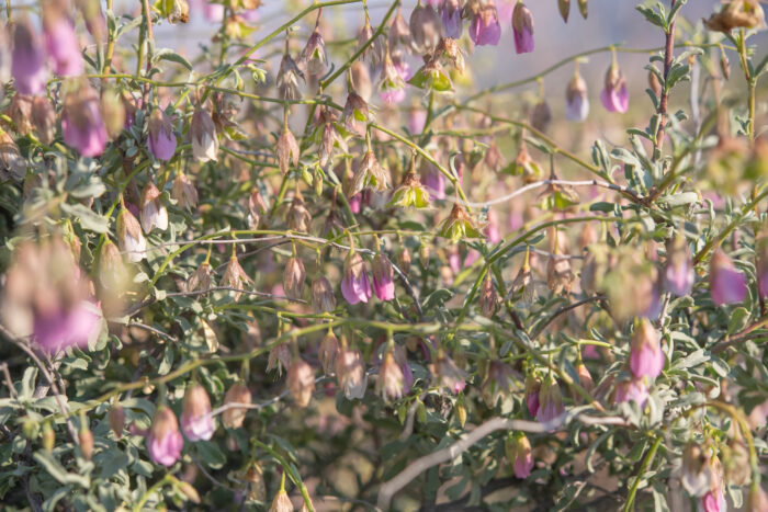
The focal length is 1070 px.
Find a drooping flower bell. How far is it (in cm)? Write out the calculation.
Pixel: (27, 60)
Opposite edges: (22, 20), (33, 94)
Apparent span = sqrt((33 - 22)^2 + (94 - 20)^2) = 75 px
True span: about 1.6 cm
Distance = focal length * true span / apparent span = 1070 * 1.6 / 75 = 22.8 cm
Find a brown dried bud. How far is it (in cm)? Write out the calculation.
Pixel: (236, 411)
Opposite edges: (230, 428), (240, 384)
Apparent span = sqrt((240 - 230)^2 + (428 - 384)^2) = 45 px
True span: about 1.1 cm
Distance = focal length * true span / apparent span = 1070 * 1.1 / 45 = 26.2 cm
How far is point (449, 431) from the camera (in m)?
0.299
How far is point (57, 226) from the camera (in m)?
0.253
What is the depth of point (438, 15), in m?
0.269
